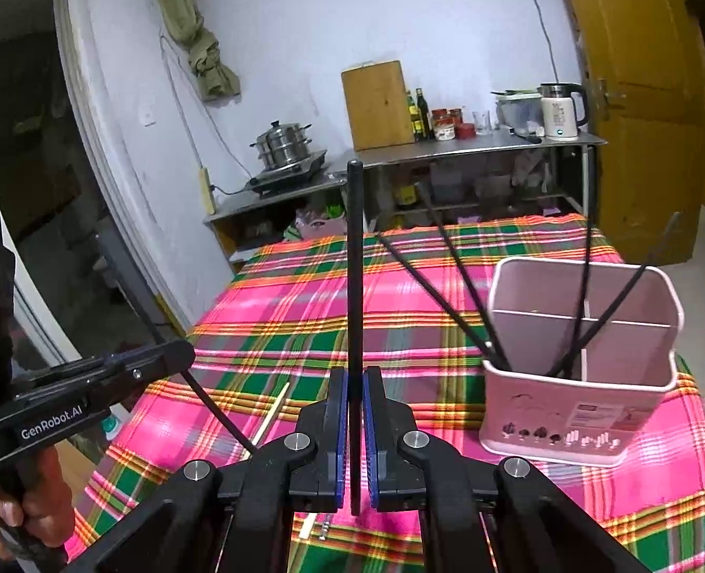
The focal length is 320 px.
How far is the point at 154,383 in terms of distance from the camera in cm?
44.1

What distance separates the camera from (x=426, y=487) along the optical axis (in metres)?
0.063

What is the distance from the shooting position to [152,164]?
113.5 cm

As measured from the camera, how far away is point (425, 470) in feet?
0.224

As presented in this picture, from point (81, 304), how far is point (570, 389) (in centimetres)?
362.2

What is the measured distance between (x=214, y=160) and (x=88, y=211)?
1.887 metres

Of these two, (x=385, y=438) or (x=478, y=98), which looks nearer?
(x=385, y=438)

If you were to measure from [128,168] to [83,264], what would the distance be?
87.32 inches

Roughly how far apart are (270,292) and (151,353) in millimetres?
447

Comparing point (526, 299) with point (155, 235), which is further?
point (155, 235)

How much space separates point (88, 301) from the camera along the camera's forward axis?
2.471 m

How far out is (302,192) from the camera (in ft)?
4.213

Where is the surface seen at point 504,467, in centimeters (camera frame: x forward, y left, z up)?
(6.4, -3.7, -4.4)

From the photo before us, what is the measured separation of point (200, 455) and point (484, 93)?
1728 mm

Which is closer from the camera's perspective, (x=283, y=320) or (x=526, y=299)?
(x=526, y=299)

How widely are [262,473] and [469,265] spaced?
1.560 ft

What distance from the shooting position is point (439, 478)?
0.205 ft

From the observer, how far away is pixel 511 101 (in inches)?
44.78

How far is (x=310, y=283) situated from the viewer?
57.6cm

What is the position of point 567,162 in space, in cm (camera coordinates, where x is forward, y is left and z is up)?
(125.1, -105.2, 61.7)

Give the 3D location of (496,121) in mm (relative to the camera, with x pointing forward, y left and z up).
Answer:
(1365, -725, 833)

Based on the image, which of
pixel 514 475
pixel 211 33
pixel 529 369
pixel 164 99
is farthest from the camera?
pixel 211 33

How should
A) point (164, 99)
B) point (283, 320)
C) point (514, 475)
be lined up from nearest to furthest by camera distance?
1. point (514, 475)
2. point (283, 320)
3. point (164, 99)
